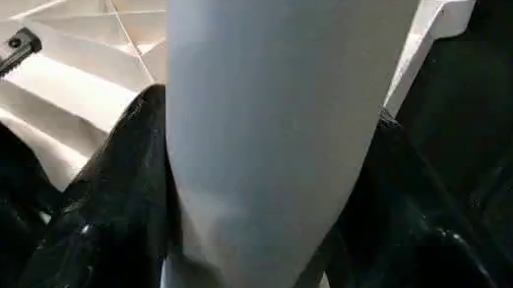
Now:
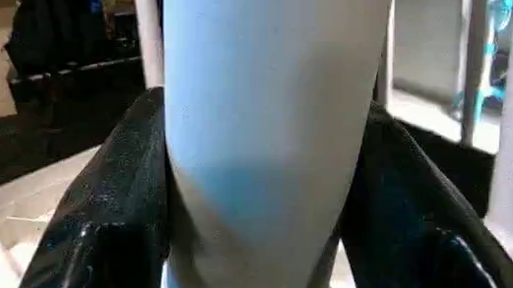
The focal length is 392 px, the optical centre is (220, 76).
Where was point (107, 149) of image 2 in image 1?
on the gripper
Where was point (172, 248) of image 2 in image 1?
on the gripper
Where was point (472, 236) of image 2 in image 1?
on the gripper
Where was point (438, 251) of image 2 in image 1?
on the gripper
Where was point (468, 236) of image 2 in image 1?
on the gripper
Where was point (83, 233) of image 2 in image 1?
on the gripper
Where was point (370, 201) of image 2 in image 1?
on the gripper
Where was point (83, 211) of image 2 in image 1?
on the gripper
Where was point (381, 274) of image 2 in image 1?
on the gripper
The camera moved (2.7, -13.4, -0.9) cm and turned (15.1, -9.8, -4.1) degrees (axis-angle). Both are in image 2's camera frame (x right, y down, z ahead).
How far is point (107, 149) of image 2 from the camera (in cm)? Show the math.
Same point in image 1: it moves with the camera, so can't triangulate
Depth ≈ 7.7 cm
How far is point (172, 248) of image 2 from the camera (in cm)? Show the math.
Same point in image 1: it moves with the camera, so can't triangulate
Depth ≈ 8.7 cm
